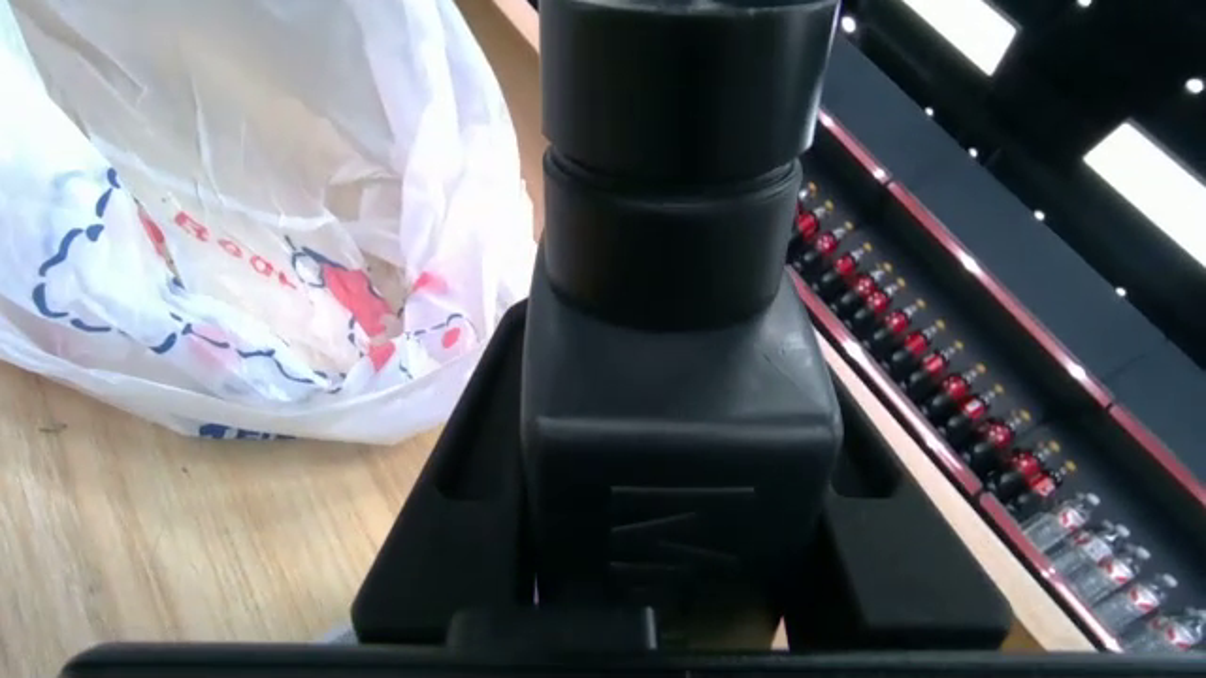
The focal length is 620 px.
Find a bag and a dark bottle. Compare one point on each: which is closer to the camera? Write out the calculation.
Bag: pixel (270, 247), depth ≈ 28.8 cm
Dark bottle: pixel (924, 383), depth ≈ 172.3 cm
Depths: 28.8 < 172.3
Answer: bag
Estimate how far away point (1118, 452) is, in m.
1.586
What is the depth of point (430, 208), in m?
0.346
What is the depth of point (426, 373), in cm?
23.8
